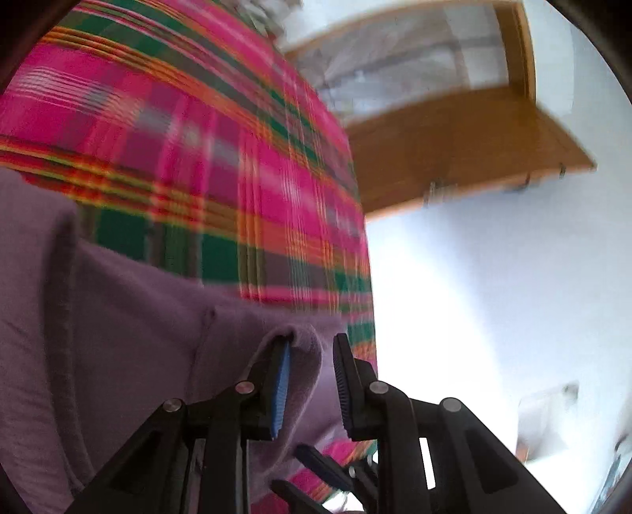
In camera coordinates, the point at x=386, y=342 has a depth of 1280 millimetres.
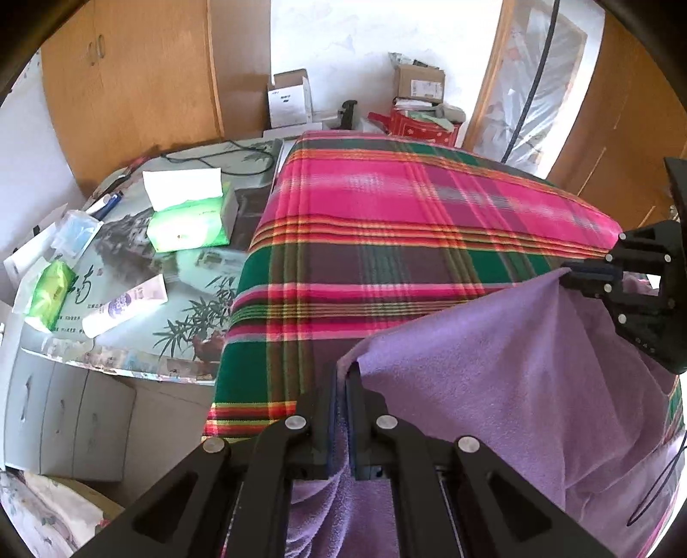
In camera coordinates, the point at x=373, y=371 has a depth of 131 millimetres.
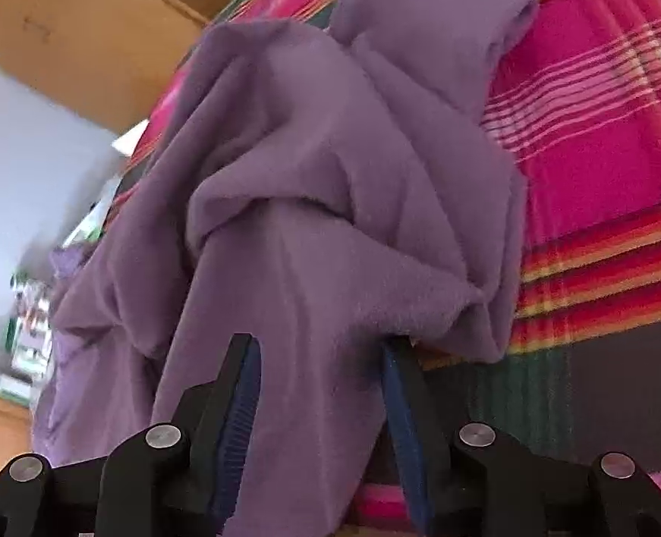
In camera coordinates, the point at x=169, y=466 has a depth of 75 millimetres.
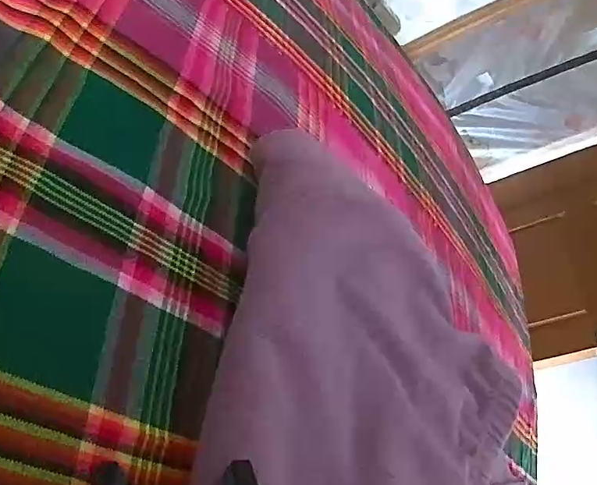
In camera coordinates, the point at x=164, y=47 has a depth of 199 millimetres.
